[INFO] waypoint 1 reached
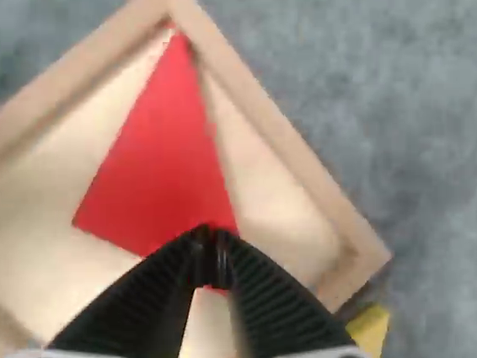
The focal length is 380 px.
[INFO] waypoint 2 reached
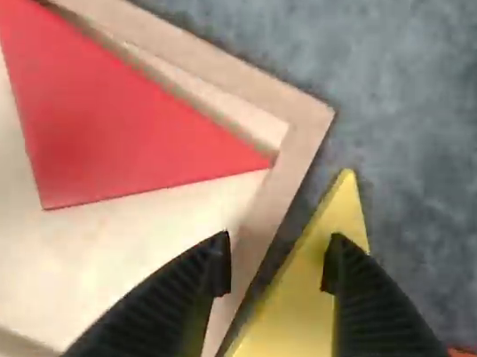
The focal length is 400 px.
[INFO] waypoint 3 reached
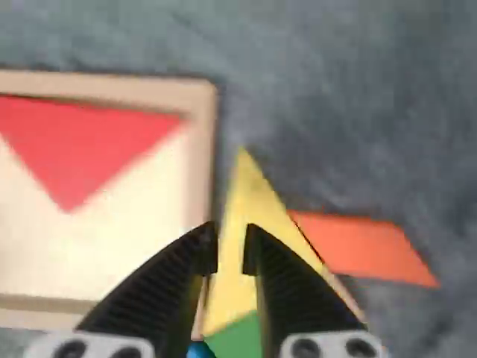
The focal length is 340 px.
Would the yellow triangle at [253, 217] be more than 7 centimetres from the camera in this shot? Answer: yes
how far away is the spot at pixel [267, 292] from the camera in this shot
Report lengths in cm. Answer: 9.3
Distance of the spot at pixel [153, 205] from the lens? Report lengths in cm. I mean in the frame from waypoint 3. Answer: 16.1
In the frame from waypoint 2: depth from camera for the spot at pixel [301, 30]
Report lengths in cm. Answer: 12.4
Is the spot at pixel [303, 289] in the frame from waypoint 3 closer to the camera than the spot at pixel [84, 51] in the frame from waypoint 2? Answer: yes
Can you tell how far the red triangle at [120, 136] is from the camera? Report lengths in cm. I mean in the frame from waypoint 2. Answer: 12.1
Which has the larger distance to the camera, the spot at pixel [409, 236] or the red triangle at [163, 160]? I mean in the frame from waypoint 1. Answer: spot at pixel [409, 236]
